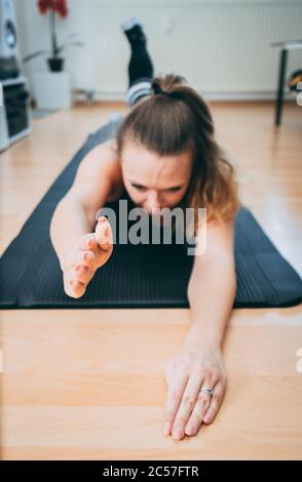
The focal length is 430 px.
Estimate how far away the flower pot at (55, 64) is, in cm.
294.7
